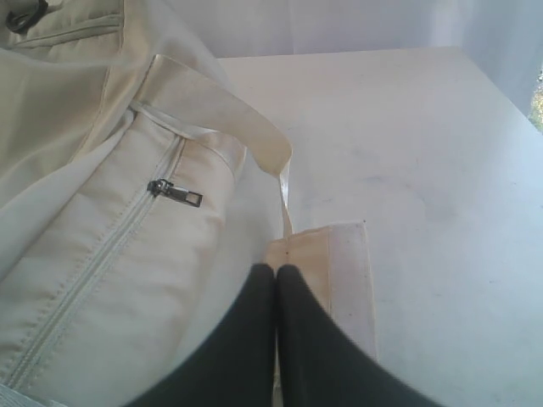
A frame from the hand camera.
Operator: How far must I translate sideways so my jaws align with the pale strap located at <176, 93>? Measure in centimeters. A rough figure will do. Return JSON. Count right as positive.
Robot: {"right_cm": -7}
Operator: For the gripper to line up with the pale strap located at <176, 93>, what vertical move in the gripper frame is needed? Measure in centimeters. A rough figure will do. Return JSON. Use signs: + is down.
Robot: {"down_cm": -3}
Operator: What is the remaining forward travel for the fingers to reach the pale strap located at <176, 93>? Measure in centimeters. A rough figure will do. Return JSON.
Robot: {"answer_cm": 21}
